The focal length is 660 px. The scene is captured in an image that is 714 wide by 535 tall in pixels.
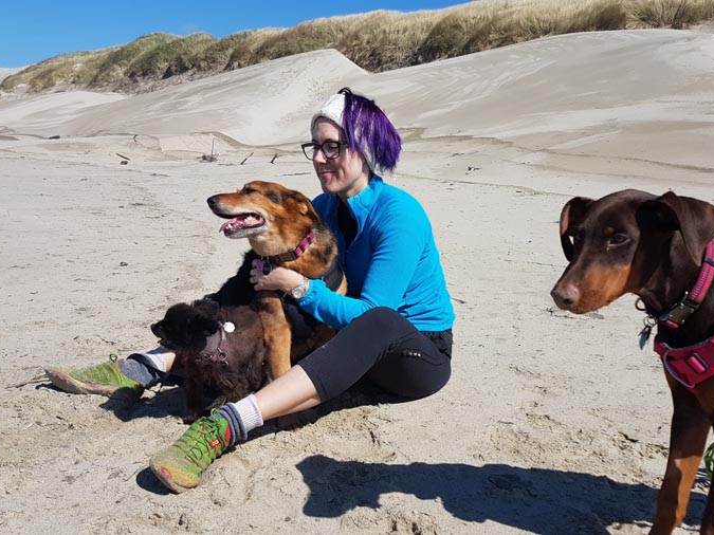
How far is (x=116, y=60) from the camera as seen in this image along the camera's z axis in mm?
41140

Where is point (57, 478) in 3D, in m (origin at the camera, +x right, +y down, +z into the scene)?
(-1.32, 0.93, 2.99)

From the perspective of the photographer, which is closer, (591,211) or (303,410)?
(591,211)

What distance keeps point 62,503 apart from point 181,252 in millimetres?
4320

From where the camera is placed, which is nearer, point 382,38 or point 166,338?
point 166,338

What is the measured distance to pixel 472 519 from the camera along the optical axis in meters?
2.71

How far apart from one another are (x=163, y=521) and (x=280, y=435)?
855 millimetres

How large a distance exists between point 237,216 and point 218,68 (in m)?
33.9

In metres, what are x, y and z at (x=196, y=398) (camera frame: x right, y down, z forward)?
(-0.85, 0.69, 3.55)

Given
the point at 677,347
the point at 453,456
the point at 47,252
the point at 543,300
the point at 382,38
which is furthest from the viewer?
the point at 382,38

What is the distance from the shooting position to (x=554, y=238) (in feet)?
23.0

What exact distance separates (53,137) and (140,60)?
20.6m

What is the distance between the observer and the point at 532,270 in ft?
20.0

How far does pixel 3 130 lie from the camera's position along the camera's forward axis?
2344cm

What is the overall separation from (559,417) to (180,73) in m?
36.8

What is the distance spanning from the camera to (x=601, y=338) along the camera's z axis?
458 centimetres

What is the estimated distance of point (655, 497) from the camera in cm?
280

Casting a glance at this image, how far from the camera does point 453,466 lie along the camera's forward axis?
3110 millimetres

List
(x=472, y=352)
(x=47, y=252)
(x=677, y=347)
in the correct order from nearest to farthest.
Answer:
(x=677, y=347)
(x=472, y=352)
(x=47, y=252)

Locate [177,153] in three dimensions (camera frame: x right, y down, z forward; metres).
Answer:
(-4.37, -2.77, 16.33)

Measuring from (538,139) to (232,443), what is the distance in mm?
10455

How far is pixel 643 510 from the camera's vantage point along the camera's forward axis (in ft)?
8.93

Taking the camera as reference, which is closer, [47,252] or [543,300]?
[543,300]
